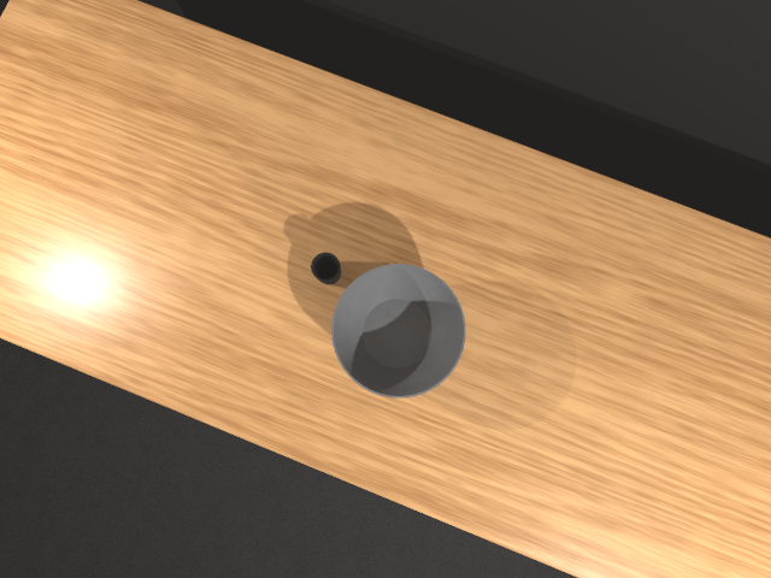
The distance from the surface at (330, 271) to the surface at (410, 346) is 14.3 cm.
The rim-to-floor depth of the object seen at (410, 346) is 6.8 cm.
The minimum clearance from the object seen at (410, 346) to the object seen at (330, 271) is 2.8 cm.
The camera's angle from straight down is 8 degrees.
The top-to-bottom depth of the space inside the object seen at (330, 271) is 4.1 cm.
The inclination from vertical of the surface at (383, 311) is 89 degrees.
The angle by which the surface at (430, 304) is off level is 60 degrees.
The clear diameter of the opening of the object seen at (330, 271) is 3.2 cm.
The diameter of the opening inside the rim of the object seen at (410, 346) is 15.4 cm.
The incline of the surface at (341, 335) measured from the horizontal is 68 degrees.
